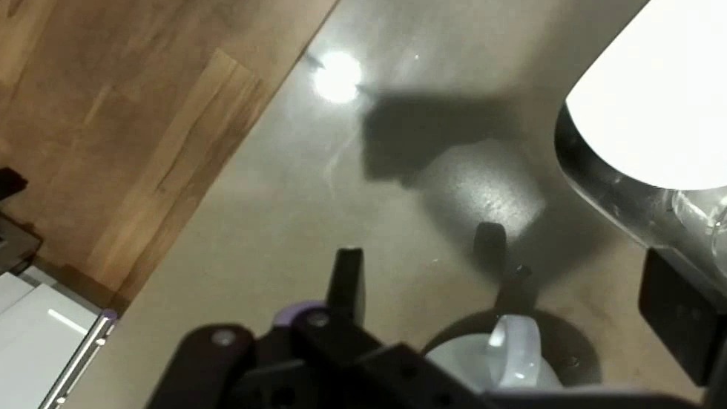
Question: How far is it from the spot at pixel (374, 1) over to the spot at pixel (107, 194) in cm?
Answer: 121.8

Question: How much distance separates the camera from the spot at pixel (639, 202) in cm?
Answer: 39.4

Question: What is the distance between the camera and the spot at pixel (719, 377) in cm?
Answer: 8.5

